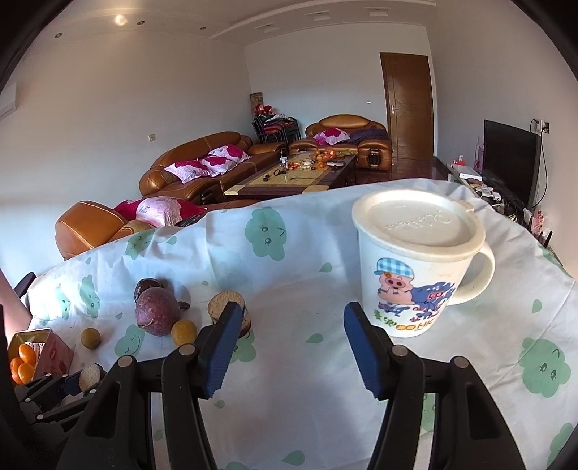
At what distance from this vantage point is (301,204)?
0.821ft

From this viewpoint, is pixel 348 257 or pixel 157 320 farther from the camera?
pixel 348 257

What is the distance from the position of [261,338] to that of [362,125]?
3770 mm

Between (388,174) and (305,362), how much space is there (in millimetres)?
3206

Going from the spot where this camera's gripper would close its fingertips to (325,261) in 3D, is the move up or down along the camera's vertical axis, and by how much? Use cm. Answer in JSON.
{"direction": "up", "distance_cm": 2.4}

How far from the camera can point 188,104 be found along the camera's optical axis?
8.119 feet

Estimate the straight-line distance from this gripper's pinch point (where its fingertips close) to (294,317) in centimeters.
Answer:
6.9

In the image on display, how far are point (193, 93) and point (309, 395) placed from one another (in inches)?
145.98

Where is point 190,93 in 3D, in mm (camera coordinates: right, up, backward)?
(-1499, 2298, -2429)

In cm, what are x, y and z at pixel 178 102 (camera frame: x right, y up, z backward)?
(-158.3, 205.2, -230.8)

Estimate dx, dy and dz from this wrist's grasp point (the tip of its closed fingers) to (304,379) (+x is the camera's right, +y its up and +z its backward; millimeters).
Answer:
(8, -59, -13)

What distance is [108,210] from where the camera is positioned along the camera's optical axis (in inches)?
36.34

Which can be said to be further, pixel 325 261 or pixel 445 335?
pixel 325 261

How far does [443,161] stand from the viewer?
290.3 cm

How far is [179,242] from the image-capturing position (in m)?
0.235

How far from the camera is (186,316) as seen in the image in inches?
8.22

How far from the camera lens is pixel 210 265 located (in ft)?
0.744

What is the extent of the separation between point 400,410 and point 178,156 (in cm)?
288.7

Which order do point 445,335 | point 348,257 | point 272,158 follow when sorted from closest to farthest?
point 445,335, point 348,257, point 272,158

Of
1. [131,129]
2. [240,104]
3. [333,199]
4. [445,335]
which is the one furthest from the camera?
[240,104]

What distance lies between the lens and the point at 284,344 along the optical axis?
6.75 inches

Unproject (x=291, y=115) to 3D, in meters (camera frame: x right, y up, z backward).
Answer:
(0.000, 2.558, -3.710)

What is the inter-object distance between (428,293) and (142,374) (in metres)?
0.153

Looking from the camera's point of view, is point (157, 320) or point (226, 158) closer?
point (157, 320)

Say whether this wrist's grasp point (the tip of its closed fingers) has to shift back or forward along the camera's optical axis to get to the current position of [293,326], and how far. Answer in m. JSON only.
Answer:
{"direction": "forward", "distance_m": 0.057}

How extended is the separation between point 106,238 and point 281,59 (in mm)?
4281

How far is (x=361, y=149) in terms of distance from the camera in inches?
108.17
